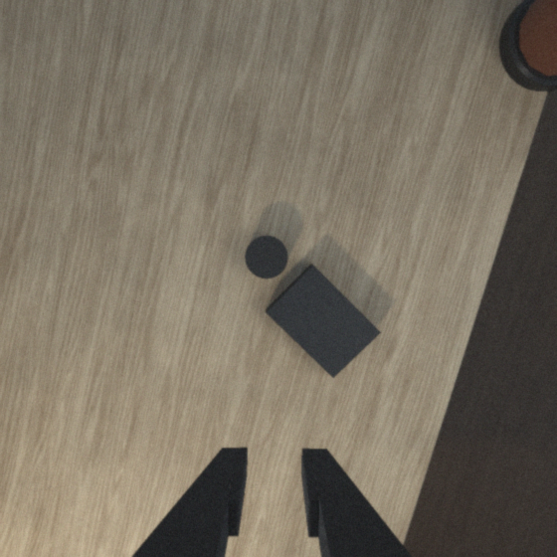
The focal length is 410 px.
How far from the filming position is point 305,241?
0.419 metres

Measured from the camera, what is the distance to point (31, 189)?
411 mm

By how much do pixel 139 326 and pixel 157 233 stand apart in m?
0.100

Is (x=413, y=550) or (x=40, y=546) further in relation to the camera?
(x=413, y=550)

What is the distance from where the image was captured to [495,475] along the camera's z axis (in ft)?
4.557

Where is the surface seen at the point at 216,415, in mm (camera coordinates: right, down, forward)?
(-67, 148, 441)

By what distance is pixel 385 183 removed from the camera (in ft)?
1.356

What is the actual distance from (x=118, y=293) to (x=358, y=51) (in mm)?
342

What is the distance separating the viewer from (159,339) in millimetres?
430

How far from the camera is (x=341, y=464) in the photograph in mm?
449

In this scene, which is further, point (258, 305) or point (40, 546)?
point (40, 546)

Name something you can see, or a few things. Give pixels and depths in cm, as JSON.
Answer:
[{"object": "cap", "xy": [266, 257], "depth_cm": 40.0}, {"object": "box", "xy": [321, 320], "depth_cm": 40.8}]

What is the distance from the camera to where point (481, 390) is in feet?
4.438

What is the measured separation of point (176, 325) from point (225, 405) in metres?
0.101

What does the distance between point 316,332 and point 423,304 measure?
0.387 ft

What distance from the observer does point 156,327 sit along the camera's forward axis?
429 mm

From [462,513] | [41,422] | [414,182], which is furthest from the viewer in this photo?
[462,513]

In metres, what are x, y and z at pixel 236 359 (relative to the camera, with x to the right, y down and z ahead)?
(-0.045, 0.086, 0.434)
